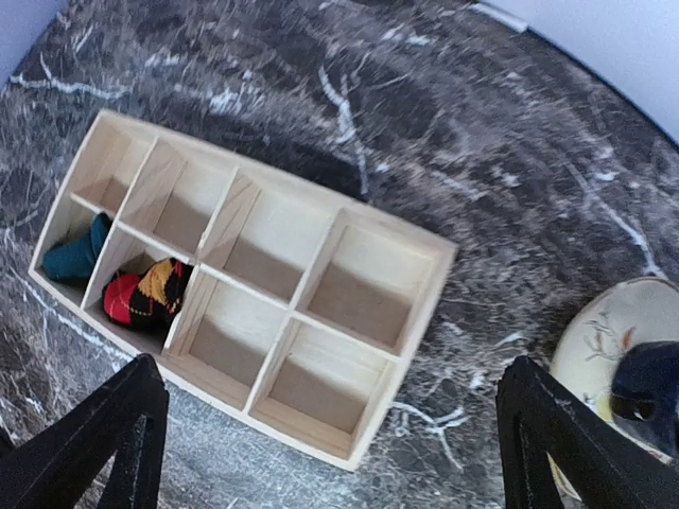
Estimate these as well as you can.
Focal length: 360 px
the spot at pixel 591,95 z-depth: 0.278 m.
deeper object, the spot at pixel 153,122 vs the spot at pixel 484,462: The spot at pixel 153,122.
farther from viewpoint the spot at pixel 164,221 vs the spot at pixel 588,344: The spot at pixel 164,221.
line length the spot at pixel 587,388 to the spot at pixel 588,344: 0.038 m.
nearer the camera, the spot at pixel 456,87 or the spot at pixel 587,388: The spot at pixel 587,388.
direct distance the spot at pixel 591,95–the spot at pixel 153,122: 0.439 m.
